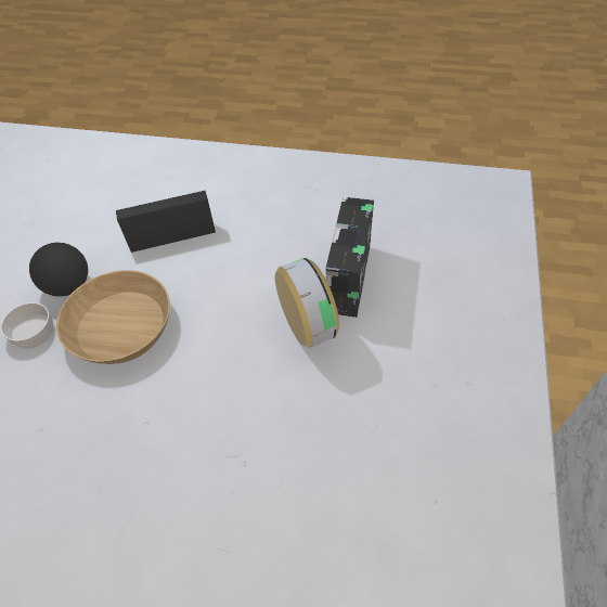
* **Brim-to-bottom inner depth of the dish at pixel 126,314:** 0.9 in
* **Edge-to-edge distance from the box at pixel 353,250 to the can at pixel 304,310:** 0.3 in
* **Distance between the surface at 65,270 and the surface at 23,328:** 3.2 in
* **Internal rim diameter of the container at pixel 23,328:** 1.8 in
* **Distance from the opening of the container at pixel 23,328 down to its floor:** 0.7 in
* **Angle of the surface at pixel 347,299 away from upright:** 0°
